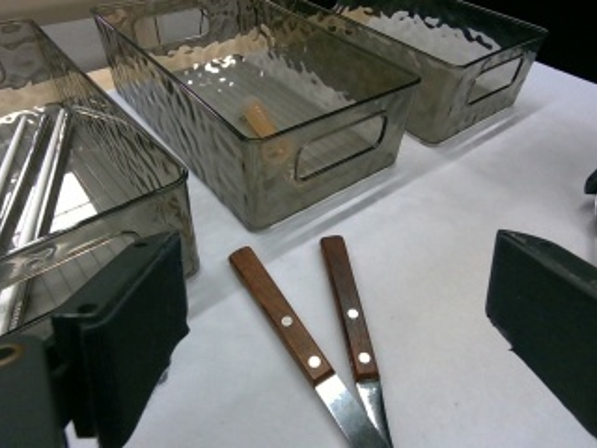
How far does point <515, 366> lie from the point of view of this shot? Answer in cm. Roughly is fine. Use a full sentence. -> The range from the camera to point <515, 366> is 22 cm.
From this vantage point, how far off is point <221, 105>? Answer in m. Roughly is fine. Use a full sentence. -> The distance between the lens and point <221, 105> is 0.39 m.
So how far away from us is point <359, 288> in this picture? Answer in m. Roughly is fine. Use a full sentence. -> The distance between the lens and point <359, 288> is 0.25 m.
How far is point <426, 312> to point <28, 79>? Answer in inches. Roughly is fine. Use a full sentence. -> The Euclidean distance from point <426, 312> to point <28, 79> measures 15 in.
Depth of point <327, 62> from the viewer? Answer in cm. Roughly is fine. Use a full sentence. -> The camera sees point <327, 62> at a depth of 36 cm.
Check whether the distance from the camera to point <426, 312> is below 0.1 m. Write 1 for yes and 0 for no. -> 0
